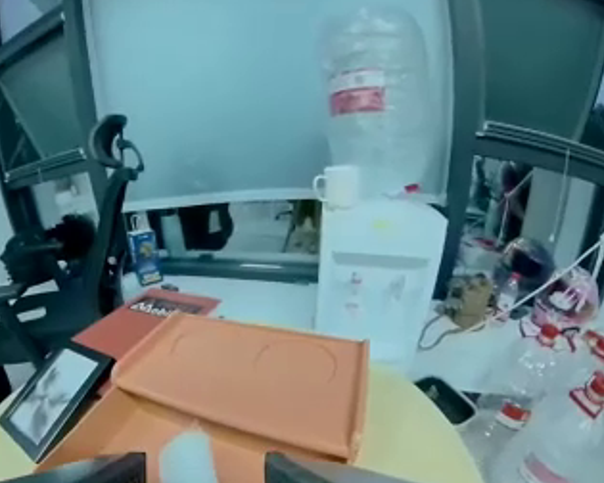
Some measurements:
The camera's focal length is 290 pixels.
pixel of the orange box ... column 265, row 368
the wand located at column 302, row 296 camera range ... Can't see any wand.
